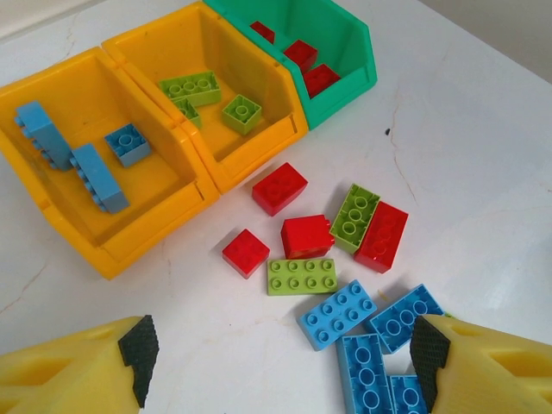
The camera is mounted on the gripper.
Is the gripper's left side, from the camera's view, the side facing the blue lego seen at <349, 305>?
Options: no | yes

no

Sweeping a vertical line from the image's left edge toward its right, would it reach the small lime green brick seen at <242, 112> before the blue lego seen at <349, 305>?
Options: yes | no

yes

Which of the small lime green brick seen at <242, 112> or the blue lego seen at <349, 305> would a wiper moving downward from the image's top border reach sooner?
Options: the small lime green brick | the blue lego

the small lime green brick

